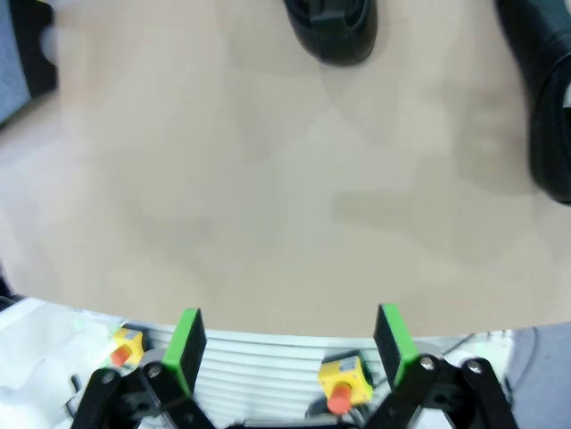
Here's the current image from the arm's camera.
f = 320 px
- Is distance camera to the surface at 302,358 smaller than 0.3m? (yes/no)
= No.
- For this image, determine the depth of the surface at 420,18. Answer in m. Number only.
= 0.248
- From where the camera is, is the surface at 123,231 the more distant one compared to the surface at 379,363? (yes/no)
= No.
